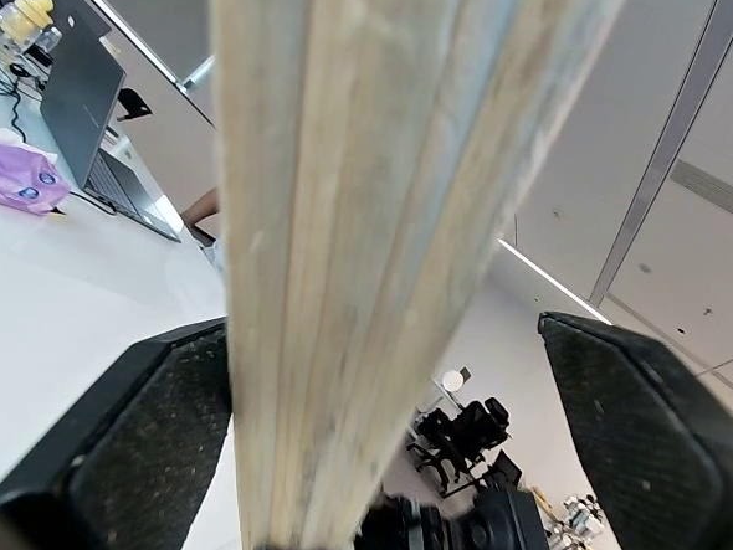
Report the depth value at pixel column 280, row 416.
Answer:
8.0 centimeters
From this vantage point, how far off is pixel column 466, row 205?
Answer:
5.7 centimeters
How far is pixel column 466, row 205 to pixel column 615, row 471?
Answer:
5.4 centimeters
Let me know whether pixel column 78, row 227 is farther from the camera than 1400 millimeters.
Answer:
nope
